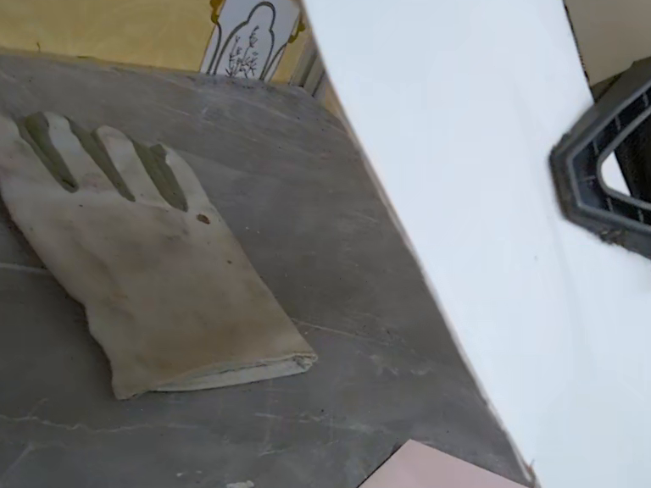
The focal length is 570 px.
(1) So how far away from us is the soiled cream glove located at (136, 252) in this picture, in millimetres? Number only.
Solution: 429
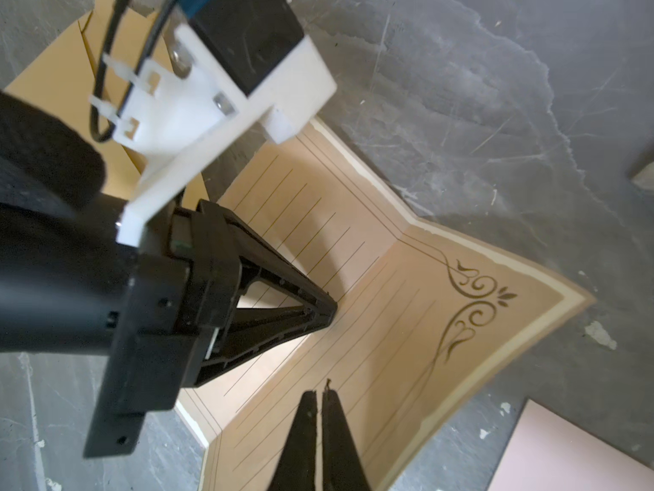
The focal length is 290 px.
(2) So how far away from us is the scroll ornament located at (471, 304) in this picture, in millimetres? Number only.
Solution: 106
